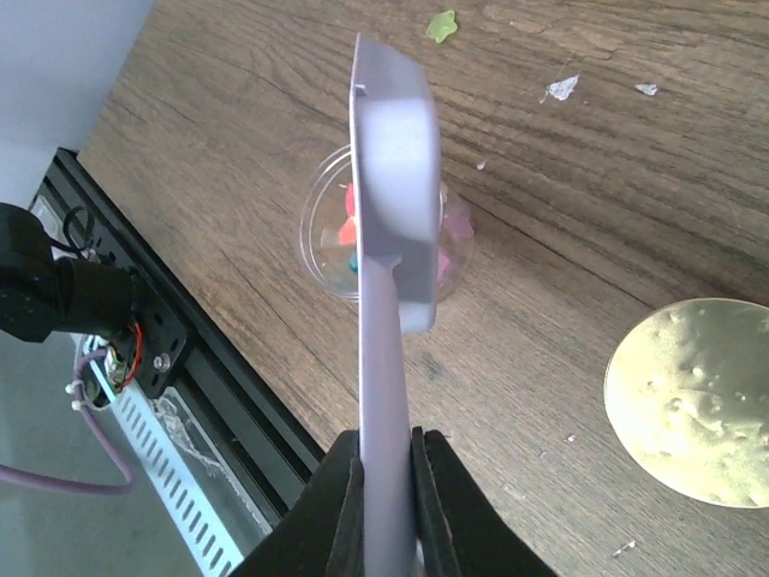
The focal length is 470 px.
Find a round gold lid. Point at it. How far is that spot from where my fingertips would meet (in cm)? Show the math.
Where the fingertips would meet: pixel (389, 457), depth ≈ 9.5 cm
Round gold lid: pixel (687, 375), depth ≈ 19.6 cm
Forward = object depth − fingertip depth = 19.6 − 9.5 = 10.1 cm
Right of the fingertips ≈ 12.8 cm
Down from the fingertips ≈ 0.2 cm
Total distance = √(forward² + right² + down²) = √(10.1² + 12.8² + 0.2²) = 16.3 cm
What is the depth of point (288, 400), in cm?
31.9
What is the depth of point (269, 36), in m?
0.405
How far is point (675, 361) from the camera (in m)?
0.199
